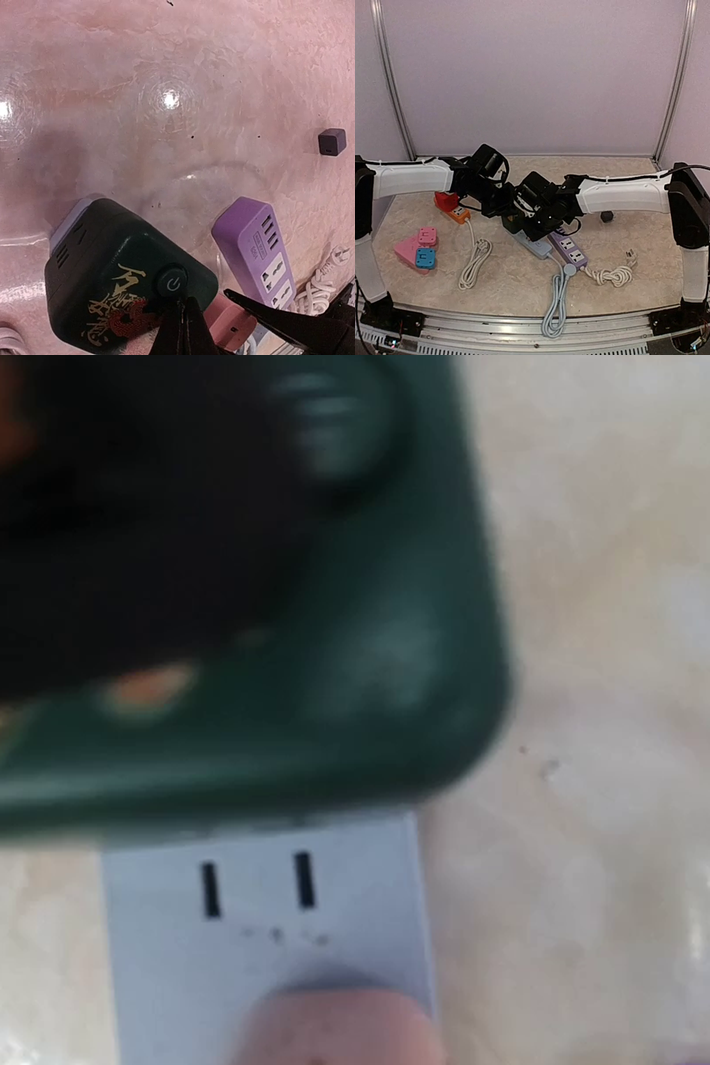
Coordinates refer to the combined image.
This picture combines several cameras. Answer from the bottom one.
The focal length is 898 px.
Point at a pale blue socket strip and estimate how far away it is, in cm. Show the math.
Position in the image: (272, 908)
Endpoints: (116, 1001), (432, 963)
Size in the image = √((432 − 116)² + (1001 − 963)²) = 318 px
Actual size ≈ 4.2 cm
Depth = focal length × actual size / size in the image = 898 × 4.2 / 318 = 11.9 cm
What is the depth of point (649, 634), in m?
0.150
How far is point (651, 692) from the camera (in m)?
0.150
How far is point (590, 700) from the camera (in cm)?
15.0
